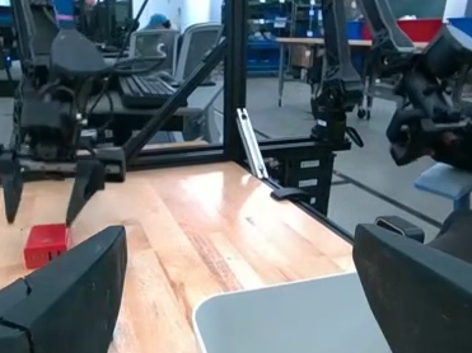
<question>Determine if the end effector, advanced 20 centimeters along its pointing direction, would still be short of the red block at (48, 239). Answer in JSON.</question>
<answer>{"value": true}</answer>
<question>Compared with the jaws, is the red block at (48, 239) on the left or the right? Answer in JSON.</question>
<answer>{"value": "left"}</answer>
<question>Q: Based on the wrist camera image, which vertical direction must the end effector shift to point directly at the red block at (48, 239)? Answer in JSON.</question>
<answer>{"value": "down"}</answer>
